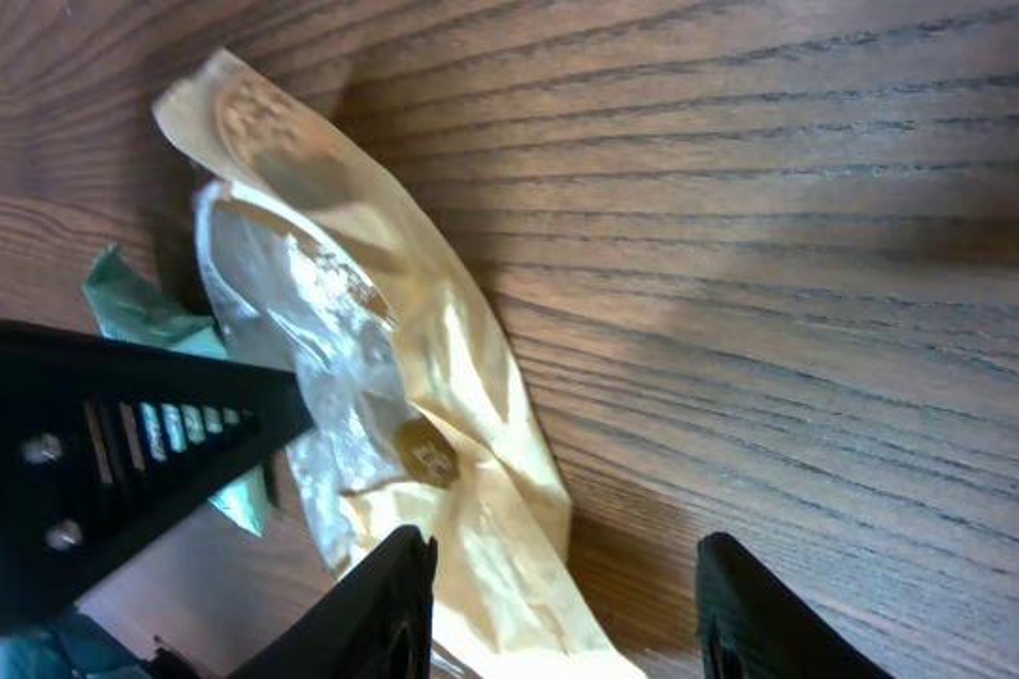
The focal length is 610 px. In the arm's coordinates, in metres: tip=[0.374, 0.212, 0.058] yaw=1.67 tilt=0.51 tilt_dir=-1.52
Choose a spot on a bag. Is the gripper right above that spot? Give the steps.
Bag: at (348, 300)
Going straight down, the gripper lands at: (713, 389)
Gap right in the image ≈ -0.096 m
Gap up in the image ≈ 0.013 m
Image right, in the arm's axes = (cos(yaw), sin(yaw)) = (cos(1.67), sin(1.67)) = (-0.099, 0.995)
Image up, in the arm's axes = (-sin(yaw), cos(yaw)) = (-0.995, -0.099)
Move = gap right · image right + gap up · image up = -0.096 · (-0.099, 0.995) + 0.013 · (-0.995, -0.099) = (-0.003, -0.097) m
Goal = tip + move = (0.374, 0.212) + (-0.003, -0.097) = (0.371, 0.115) m
Length of the move = √((-0.003)² + (-0.097)²) = 0.097 m
Lined up (within 0.02 m)? 0.097 ≥ 0.02, so no
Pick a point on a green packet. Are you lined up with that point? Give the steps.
Green packet: at (142, 317)
Going straight down, the gripper lands at: (713, 389)
Gap right in the image ≈ -0.213 m
Gap up in the image ≈ -0.015 m, ignoring height (the point only appears above the landing spot because of the viewpoint)
Image right, in the arm's axes = (cos(yaw), sin(yaw)) = (cos(1.67), sin(1.67)) = (-0.099, 0.995)
Image up, in the arm's axes = (-sin(yaw), cos(yaw)) = (-0.995, -0.099)
Move = gap right · image right + gap up · image up = -0.213 · (-0.099, 0.995) + (-0.015) · (-0.995, -0.099) = (0.036, -0.210) m
Goal = tip + move = (0.374, 0.212) + (0.036, -0.210) = (0.410, 0.002) m
Length of the move = √(0.036² + (-0.210)²) = 0.213 m
Lined up (within 0.02 m)? 0.213 ≥ 0.02, so no
